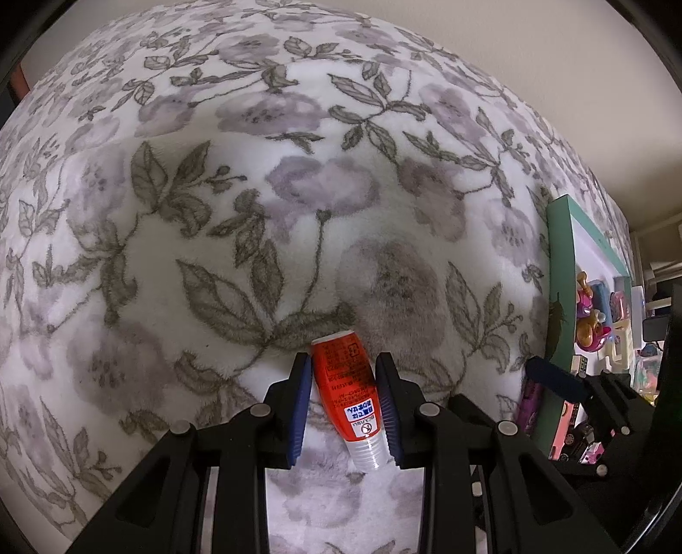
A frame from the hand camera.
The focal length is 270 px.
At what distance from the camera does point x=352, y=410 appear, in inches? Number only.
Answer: 4.3
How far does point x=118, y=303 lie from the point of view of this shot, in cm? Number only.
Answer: 10.9
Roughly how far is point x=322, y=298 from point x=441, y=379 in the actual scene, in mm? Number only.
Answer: 86
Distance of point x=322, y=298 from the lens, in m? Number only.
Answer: 0.138
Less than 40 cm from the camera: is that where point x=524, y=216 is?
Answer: Yes
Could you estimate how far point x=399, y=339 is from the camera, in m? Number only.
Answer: 0.142
